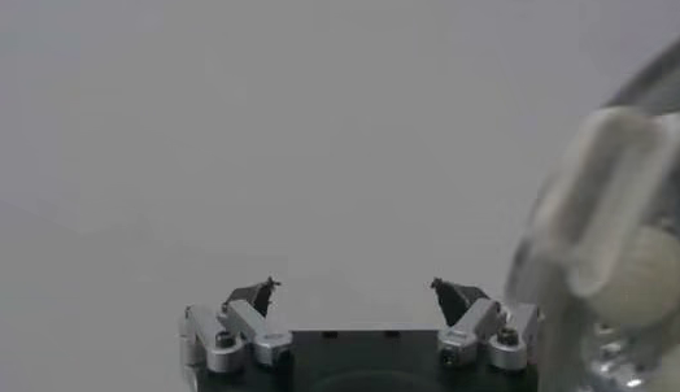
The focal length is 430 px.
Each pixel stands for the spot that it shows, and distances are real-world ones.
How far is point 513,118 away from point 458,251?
140 mm

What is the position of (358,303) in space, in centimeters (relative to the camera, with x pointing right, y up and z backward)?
(1.8, -10.3, -41.4)

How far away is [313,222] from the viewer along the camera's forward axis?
41.3cm

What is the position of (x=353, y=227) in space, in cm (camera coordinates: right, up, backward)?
(1.3, -3.1, -41.5)

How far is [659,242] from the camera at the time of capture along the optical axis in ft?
0.974

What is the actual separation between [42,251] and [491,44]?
1.568 ft

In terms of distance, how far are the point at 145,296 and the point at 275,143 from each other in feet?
0.633

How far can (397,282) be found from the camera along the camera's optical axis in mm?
416

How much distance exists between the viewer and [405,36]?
0.417 metres

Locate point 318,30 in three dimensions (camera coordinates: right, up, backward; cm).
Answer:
(-2.1, 15.9, -41.1)

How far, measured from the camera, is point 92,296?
0.404m

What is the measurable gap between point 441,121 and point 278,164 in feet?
0.538

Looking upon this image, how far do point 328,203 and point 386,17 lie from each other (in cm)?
18.8

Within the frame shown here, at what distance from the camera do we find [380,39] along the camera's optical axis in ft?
1.363

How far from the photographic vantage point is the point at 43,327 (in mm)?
402

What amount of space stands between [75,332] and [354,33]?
39.5 centimetres

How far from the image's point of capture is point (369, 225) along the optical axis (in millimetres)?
415

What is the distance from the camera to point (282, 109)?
16.13 inches
